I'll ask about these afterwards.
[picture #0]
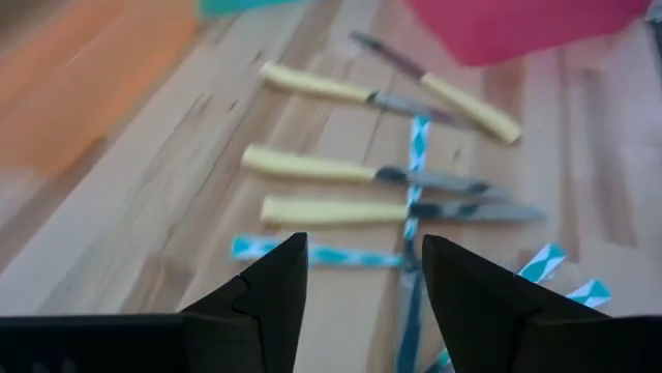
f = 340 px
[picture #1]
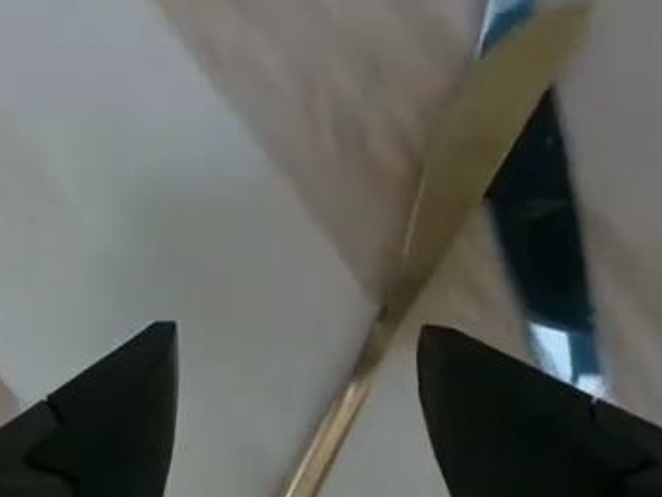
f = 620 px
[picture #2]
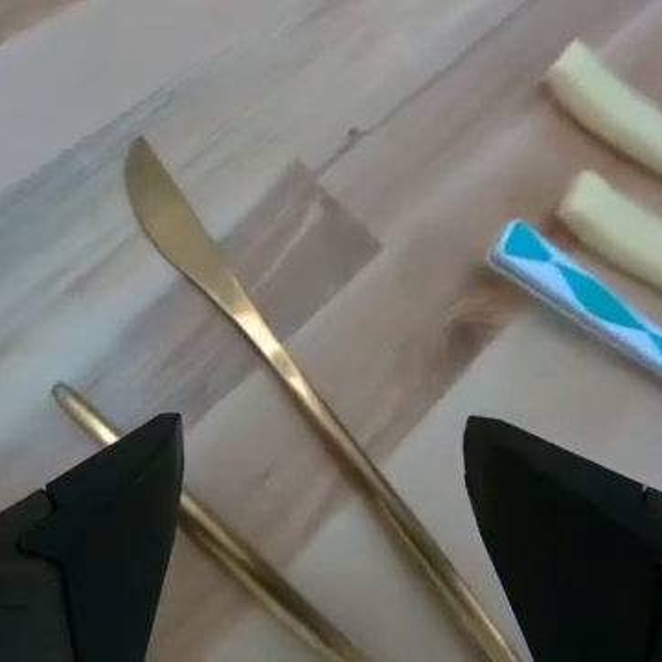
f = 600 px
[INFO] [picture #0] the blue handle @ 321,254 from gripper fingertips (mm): 130
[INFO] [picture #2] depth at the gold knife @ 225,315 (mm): 171
